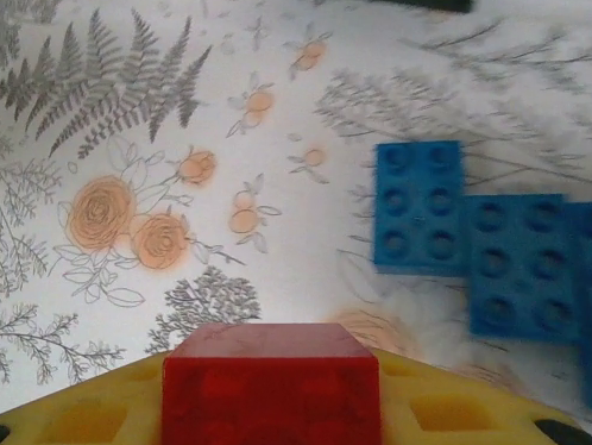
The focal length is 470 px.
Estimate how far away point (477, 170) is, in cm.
18.4
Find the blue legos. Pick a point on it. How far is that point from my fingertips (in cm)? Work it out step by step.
Where the fingertips would meet: at (269, 373), depth: about 9.3 cm
Blue legos: at (523, 262), depth: about 14.9 cm
Forward = object depth - fingertip depth = 14.9 - 9.3 = 5.6 cm
Right of the fingertips: about 8.3 cm
Down from the fingertips: about -1.4 cm
Straight-line distance = sqrt(forward^2 + right^2 + down^2) = sqrt(5.6^2 + 8.3^2 + (-1.4)^2) = 10.1 cm
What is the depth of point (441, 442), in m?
0.058
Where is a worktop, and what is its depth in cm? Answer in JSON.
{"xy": [58, 89], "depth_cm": 28.1}
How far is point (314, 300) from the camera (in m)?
0.187
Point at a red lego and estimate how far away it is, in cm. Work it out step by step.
Position in the image: (269, 392)
Opposite edges: (162, 402), (379, 402)
Size in pixels = 379 - 162 = 217 px
True size: about 3.1 cm
Distance from the camera = focal length * true size / size in pixels = 470 * 3.1 / 217 = 6.7 cm
